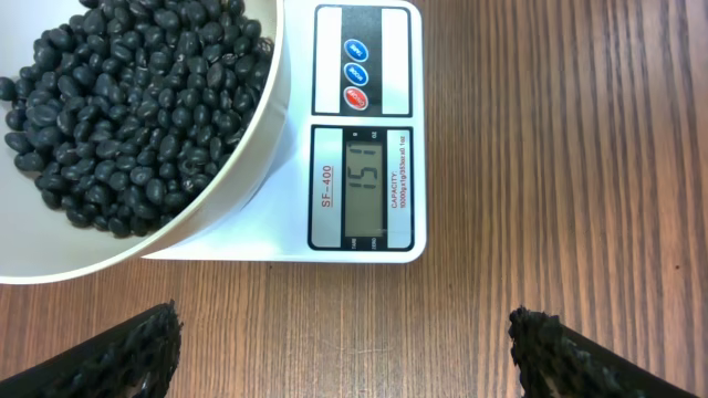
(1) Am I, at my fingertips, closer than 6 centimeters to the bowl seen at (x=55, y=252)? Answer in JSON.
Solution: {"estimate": false}
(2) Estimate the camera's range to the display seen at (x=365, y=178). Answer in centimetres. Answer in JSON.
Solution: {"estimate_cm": 19.3}
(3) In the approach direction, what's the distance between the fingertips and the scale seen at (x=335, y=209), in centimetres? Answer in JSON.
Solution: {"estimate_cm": 9.8}
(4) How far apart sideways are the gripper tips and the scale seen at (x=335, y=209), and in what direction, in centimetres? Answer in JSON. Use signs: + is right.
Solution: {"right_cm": -0.9}
